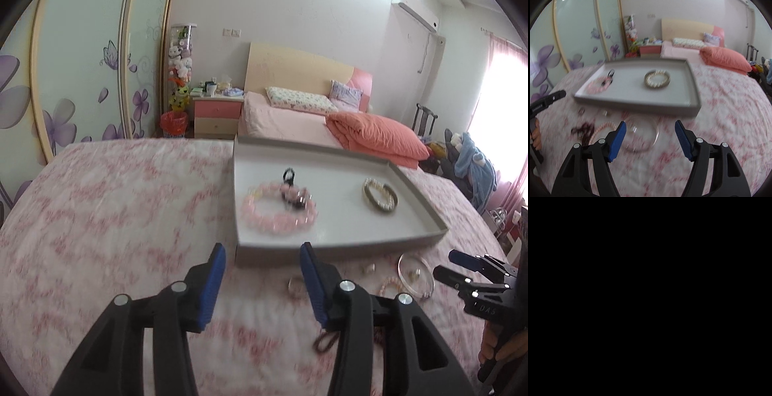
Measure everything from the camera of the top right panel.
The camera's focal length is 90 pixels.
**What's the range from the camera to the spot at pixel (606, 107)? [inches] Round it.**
7 in

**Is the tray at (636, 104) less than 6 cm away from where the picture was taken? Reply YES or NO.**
NO

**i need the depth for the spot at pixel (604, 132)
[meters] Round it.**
0.16 m

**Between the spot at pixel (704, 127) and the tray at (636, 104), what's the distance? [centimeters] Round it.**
13 cm

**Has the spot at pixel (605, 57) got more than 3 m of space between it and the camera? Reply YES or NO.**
NO

